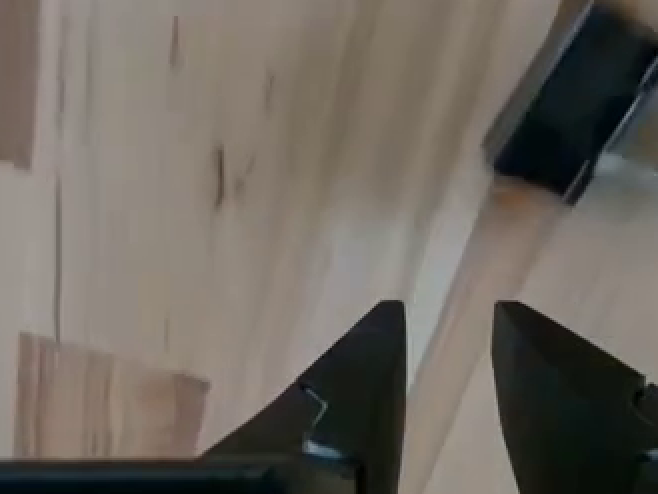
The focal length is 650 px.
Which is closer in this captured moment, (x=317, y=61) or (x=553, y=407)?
(x=553, y=407)

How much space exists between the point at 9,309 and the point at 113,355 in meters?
0.03

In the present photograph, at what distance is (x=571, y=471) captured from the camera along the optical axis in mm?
70

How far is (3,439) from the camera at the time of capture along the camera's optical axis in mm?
176

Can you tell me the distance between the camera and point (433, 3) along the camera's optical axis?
0.377ft

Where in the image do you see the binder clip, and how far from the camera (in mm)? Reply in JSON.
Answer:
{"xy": [583, 103], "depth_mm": 119}

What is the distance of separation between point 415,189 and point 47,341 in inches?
3.70

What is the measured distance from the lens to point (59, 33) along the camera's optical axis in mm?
127

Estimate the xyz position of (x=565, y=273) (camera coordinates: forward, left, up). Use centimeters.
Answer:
(13.5, -5.1, -0.6)

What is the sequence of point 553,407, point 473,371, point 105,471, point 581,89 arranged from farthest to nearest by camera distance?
point 473,371 → point 581,89 → point 553,407 → point 105,471

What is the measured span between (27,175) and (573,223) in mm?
114

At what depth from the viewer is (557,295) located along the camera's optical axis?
0.450ft

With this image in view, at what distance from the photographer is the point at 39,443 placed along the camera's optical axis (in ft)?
0.57

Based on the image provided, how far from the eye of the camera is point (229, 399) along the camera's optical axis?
0.528ft

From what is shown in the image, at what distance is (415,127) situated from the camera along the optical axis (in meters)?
0.13

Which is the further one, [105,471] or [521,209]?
[521,209]

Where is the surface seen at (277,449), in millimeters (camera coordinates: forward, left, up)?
(62, 5, -19)

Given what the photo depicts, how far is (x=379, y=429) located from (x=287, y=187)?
0.08 meters
